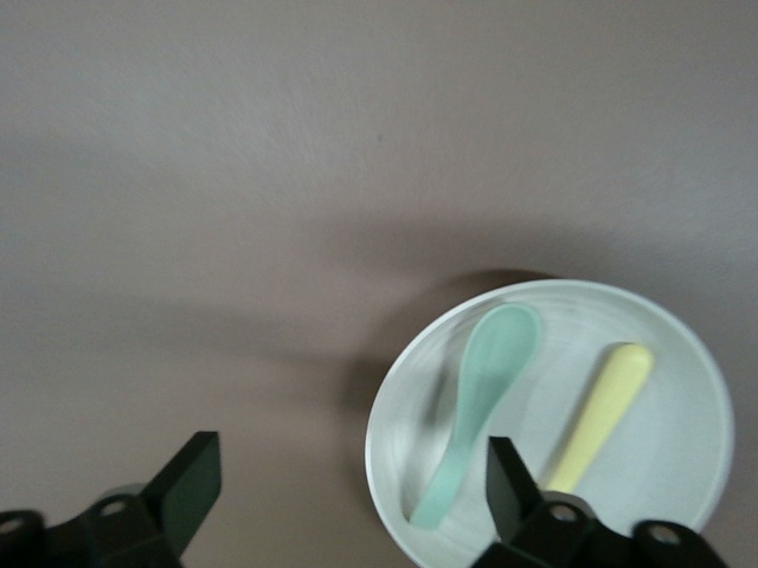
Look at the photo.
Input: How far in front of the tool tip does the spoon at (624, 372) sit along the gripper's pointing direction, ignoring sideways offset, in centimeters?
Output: 9.3 cm along the approach axis.
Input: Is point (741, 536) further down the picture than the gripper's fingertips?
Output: Yes.
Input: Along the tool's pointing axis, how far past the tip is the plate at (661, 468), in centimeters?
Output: 10.5 cm in the pointing direction.
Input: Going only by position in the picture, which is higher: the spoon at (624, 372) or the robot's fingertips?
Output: In the picture, the spoon at (624, 372) appears higher than the robot's fingertips.
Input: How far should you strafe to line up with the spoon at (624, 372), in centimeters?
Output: Just about 14.6 cm to the right.
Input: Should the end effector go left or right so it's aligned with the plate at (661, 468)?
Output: Right, as far as I can tell.
